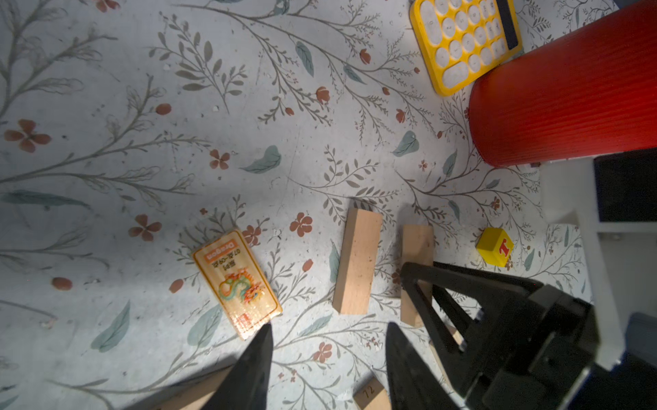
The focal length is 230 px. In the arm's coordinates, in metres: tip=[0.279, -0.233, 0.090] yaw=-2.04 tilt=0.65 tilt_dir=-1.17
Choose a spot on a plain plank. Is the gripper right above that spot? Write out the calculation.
Plain plank: at (363, 224)
Where the gripper would land: (278, 283)
Error right in the picture ≈ 0.062 m
Error up in the picture ≈ 0.038 m
Picture right, in the arm's axes = (cos(yaw), sin(yaw)) = (cos(-2.04), sin(-2.04)) = (-0.452, -0.892)
Picture up, in the arm's axes = (-sin(yaw), cos(yaw)) = (0.892, -0.452)
Move = error right × picture right + error up × picture up = 0.062 × (-0.452, -0.892) + 0.038 × (0.892, -0.452) = (0.006, -0.072) m
Goal = tip + move = (0.279, -0.233) + (0.006, -0.072) = (0.285, -0.305) m
Length of the move = √(0.006² + (-0.072)²) = 0.072 m
Lined up (within 0.02 m)? 0.072 ≥ 0.02, so no
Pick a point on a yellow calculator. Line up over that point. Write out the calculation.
Yellow calculator: at (466, 31)
Where the gripper would land: (278, 283)
Error right in the picture ≈ 0.182 m
Error up in the picture ≈ 0.212 m
Picture right, in the arm's axes = (cos(yaw), sin(yaw)) = (cos(-2.04), sin(-2.04)) = (-0.452, -0.892)
Picture up, in the arm's axes = (-sin(yaw), cos(yaw)) = (0.892, -0.452)
Move = error right × picture right + error up × picture up = 0.182 × (-0.452, -0.892) + 0.212 × (0.892, -0.452) = (0.107, -0.258) m
Goal = tip + move = (0.279, -0.233) + (0.107, -0.258) = (0.386, -0.491) m
Length of the move = √(0.107² + (-0.258)²) = 0.279 m
Already lined up (within 0.02 m)? 0.279 ≥ 0.02, so no
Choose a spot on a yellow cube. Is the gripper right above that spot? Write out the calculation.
Yellow cube: at (496, 244)
Where the gripper would land: (278, 283)
Error right in the picture ≈ 0.229 m
Error up in the picture ≈ 0.013 m
Picture right, in the arm's axes = (cos(yaw), sin(yaw)) = (cos(-2.04), sin(-2.04)) = (-0.452, -0.892)
Picture up, in the arm's axes = (-sin(yaw), cos(yaw)) = (0.892, -0.452)
Move = error right × picture right + error up × picture up = 0.229 × (-0.452, -0.892) + 0.013 × (0.892, -0.452) = (-0.092, -0.210) m
Goal = tip + move = (0.279, -0.233) + (-0.092, -0.210) = (0.187, -0.443) m
Length of the move = √((-0.092)² + (-0.210)²) = 0.229 m
Lined up (within 0.02 m)? 0.229 ≥ 0.02, so no
